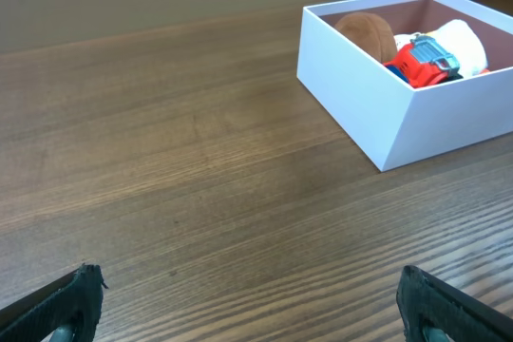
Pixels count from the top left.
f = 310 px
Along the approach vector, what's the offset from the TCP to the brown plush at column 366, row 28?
Approximately 28.3 cm.
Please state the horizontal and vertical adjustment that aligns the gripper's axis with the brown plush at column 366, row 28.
Right 12.0 cm; up 6.6 cm.
